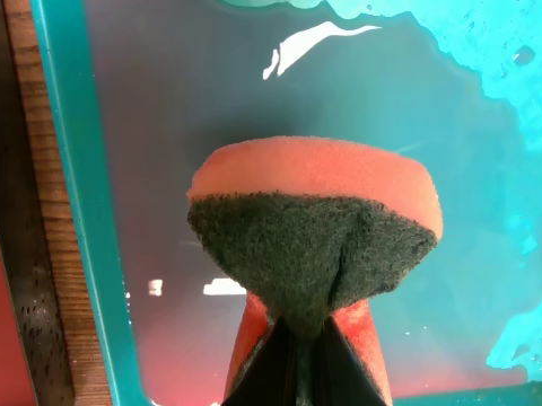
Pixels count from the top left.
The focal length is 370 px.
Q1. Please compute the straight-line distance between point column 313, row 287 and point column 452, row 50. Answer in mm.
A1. 142 millimeters

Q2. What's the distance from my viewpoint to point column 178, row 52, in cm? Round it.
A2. 16 centimeters

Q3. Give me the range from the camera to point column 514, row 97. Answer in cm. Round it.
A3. 17 centimeters

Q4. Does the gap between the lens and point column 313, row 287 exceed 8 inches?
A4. No

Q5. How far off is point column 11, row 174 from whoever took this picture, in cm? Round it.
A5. 15 centimeters

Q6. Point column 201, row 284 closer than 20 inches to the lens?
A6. Yes

